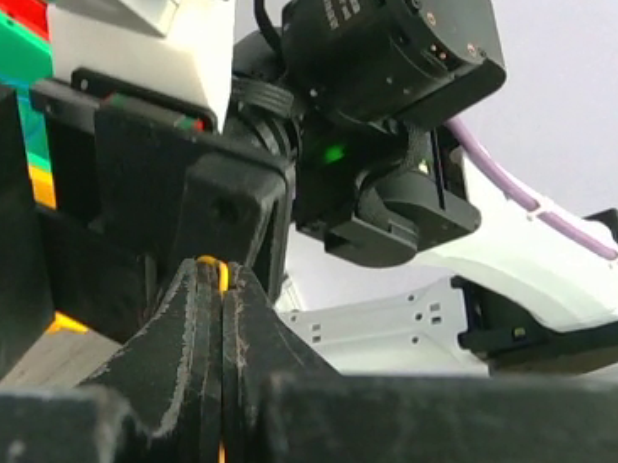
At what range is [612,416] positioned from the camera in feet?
0.118

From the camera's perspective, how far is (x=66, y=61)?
190 mm

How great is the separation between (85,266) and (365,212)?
0.380ft

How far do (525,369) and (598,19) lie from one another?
1.344 ft

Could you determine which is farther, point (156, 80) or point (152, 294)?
point (152, 294)

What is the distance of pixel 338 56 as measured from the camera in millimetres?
224

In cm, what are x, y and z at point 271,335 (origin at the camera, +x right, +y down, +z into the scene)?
(-0.6, 1.5, 9.7)

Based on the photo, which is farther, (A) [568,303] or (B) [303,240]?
(B) [303,240]

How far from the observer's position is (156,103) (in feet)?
0.613

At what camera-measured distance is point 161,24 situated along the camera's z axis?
0.165 m

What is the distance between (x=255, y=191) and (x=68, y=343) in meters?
0.504

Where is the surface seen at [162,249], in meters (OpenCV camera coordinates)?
(-0.045, 0.005, 0.201)

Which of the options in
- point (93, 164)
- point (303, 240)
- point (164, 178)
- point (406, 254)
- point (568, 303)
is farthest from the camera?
point (303, 240)

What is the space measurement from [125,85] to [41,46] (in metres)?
0.415

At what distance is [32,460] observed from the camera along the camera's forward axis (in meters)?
0.031

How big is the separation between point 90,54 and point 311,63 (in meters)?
0.079

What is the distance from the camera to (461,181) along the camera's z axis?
329mm

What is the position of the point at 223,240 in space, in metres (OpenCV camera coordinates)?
(-0.022, 0.002, 0.168)

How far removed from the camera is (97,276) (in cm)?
21.9

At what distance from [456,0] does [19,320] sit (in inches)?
7.25

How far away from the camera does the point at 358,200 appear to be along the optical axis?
0.276m

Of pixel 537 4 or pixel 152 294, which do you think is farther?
pixel 537 4

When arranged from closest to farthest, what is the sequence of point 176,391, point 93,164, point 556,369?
point 176,391
point 93,164
point 556,369
